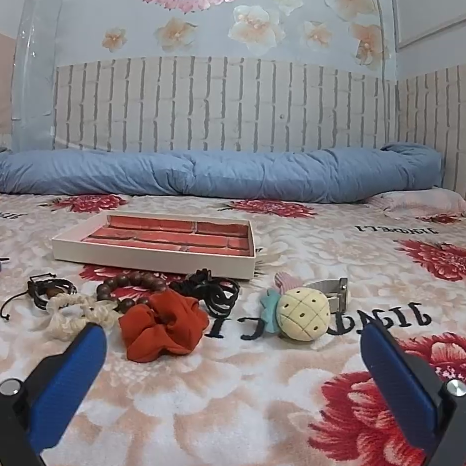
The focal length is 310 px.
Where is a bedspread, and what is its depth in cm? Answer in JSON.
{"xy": [257, 442], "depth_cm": 16.9}
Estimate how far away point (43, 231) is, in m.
0.576
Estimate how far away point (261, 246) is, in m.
0.609
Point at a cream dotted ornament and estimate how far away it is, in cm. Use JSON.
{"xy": [301, 311], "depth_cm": 29.6}
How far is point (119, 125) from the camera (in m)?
1.405
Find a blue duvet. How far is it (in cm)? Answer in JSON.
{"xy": [337, 175], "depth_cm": 106.4}
